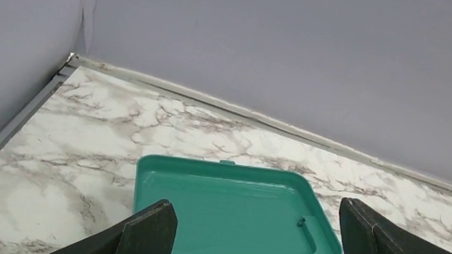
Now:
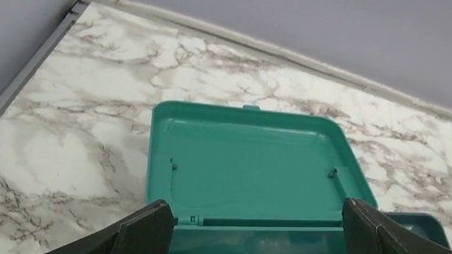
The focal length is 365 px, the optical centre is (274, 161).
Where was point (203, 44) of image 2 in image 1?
[182, 106]
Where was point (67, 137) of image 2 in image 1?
[49, 188]
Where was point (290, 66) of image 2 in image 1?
[261, 127]
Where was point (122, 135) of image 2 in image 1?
[102, 187]
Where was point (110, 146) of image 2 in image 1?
[91, 197]
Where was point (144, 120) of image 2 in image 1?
[125, 173]
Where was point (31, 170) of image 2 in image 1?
[11, 219]
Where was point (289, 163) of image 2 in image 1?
[261, 213]
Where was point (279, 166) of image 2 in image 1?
[253, 215]
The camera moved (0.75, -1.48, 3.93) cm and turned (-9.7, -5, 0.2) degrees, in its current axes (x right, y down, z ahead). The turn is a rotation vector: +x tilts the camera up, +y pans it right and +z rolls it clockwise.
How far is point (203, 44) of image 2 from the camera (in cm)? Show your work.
Match in image 1: (182, 106)
Lens distortion: small
Without the rotation = (182, 106) rotated by (9.7, 5, -0.2) degrees = (212, 42)
Parallax in x = 212 - 203 = 9 px, too small to triangulate
Depth by eye ≈ 57.8 cm
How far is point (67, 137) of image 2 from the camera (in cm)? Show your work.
Match in image 1: (49, 188)
Lens distortion: small
Without the rotation = (49, 188) rotated by (9.7, 5, -0.2) degrees = (91, 127)
Parallax in x = 91 - 67 = 24 px
Pixels from centre = 91 - 274 = -183 px
Depth = (focal length * move right - pixels from centre * move ahead) / parallax = (365 * 0.75 - (-183) * 3.93) / 24 = (273.75 - (-719.19)) / 24 = 992.94 / 24 = 41.4 cm
